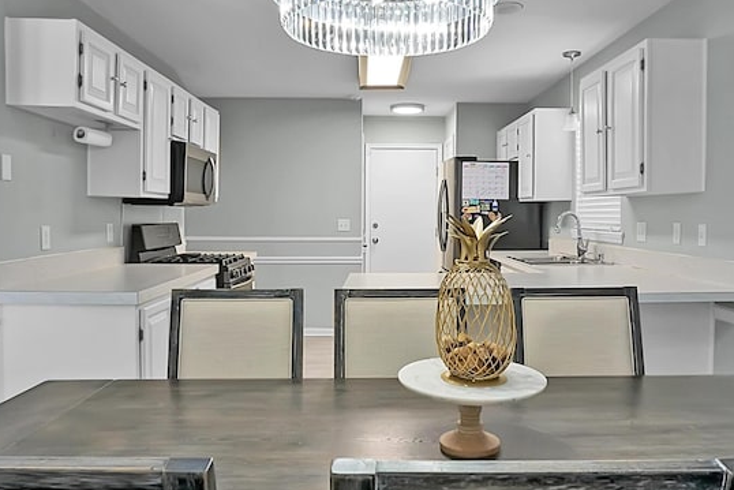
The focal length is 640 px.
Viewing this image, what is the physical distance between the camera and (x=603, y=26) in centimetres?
391

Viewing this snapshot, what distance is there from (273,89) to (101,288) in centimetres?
345

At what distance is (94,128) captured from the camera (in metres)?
3.68

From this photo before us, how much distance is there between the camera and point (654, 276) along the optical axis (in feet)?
11.0

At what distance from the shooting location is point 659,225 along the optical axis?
3635 mm

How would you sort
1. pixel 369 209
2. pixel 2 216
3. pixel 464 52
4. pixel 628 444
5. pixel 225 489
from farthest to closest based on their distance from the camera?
pixel 369 209 > pixel 464 52 > pixel 2 216 > pixel 628 444 > pixel 225 489

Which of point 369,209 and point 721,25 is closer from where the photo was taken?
point 721,25

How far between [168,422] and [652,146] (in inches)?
105

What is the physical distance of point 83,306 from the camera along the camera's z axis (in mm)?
2760

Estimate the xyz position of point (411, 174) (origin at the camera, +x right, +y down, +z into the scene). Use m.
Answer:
(0.51, -0.82, 7.47)

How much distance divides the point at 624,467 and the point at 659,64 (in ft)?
9.87

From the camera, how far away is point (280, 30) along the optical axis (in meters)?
4.09

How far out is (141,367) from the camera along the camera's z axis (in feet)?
9.25

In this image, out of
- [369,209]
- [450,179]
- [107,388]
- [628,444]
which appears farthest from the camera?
[369,209]

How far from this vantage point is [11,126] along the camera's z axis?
293cm

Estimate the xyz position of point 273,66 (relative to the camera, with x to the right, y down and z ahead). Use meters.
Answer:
(-0.72, -1.37, 4.99)

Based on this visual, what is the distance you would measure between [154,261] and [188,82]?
6.27 ft

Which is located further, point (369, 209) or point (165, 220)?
point (369, 209)

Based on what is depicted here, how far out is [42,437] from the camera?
4.32ft

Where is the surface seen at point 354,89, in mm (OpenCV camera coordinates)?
(-116, -1397, 5811)

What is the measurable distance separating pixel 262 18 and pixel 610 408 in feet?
10.2

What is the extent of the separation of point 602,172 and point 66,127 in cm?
295

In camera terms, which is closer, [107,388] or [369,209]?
[107,388]
